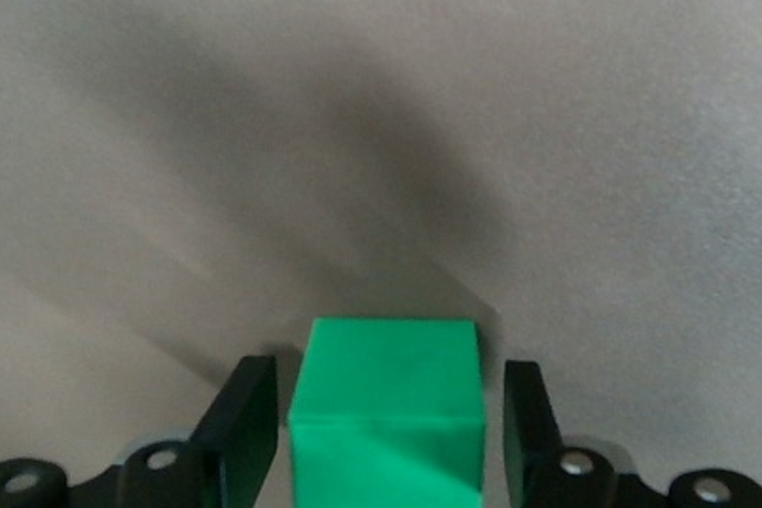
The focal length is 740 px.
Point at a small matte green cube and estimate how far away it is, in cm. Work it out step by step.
Pixel: (387, 467)
Edges: (290, 443), (483, 447)
Size in pixels = sqrt((483 - 290)^2 + (447 - 443)^2) = 193 px
Physical size: about 3.2 cm
Distance = focal length * physical size / size in pixels = 740 * 3.2 / 193 = 12.3 cm
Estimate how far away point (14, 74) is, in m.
0.14
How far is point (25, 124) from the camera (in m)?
0.14
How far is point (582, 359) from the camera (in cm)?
15.7
